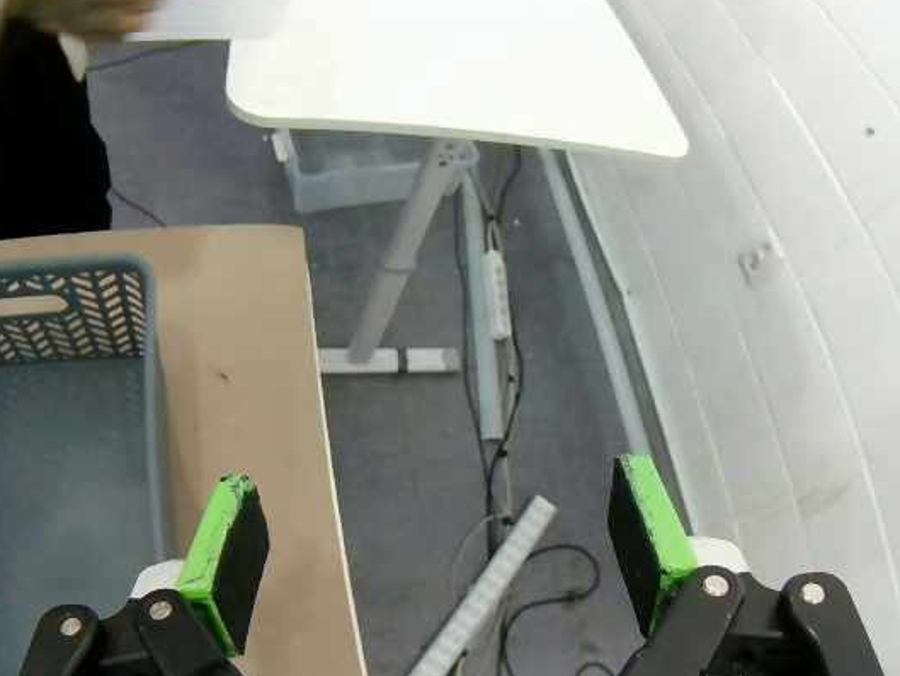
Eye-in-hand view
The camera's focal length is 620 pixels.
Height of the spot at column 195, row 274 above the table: 0 cm.
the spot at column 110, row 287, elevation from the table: 10 cm.
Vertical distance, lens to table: 45 cm.
